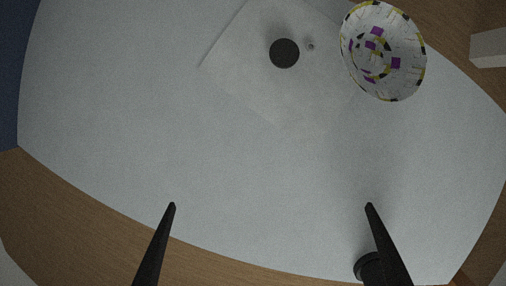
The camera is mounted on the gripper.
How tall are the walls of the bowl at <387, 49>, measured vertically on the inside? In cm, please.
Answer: 7.5
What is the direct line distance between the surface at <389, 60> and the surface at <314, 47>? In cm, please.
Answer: 15.4
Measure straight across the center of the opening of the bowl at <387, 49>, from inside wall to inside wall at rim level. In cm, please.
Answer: 17.3
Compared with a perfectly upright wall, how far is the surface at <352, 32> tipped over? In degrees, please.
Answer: 35
